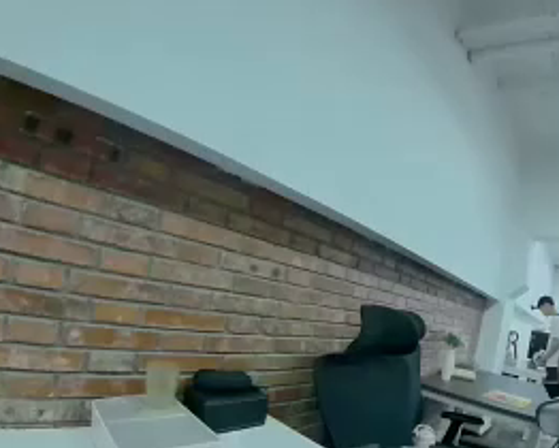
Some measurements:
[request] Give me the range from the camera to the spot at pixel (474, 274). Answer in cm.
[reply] About 187.6 cm
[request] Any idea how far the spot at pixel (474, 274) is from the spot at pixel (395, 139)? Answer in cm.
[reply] About 126.3 cm
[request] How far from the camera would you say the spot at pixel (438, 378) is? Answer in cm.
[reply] About 162.4 cm
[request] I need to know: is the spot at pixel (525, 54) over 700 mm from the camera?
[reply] Yes
